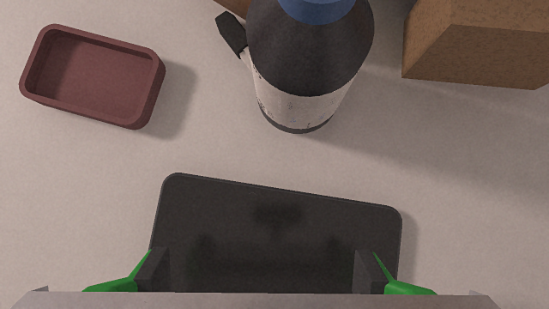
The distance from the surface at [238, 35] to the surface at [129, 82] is 81 mm.
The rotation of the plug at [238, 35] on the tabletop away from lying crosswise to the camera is 54 deg.
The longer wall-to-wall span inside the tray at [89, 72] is 76 mm.
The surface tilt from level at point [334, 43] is 60 deg.
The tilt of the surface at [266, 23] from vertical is 30 deg.
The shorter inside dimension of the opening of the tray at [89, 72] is 46 mm.
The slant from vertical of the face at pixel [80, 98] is 90 deg.
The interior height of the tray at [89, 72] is 11 mm.
